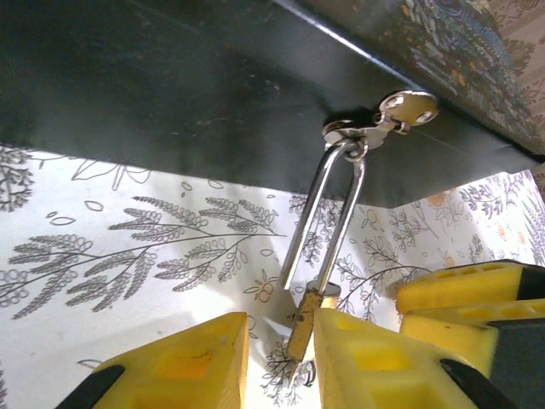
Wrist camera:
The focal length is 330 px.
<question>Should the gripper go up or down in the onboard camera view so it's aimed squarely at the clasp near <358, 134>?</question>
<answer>up</answer>
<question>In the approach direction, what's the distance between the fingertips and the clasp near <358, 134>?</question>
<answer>3.5 centimetres</answer>
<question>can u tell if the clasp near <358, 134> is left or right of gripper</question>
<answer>right</answer>
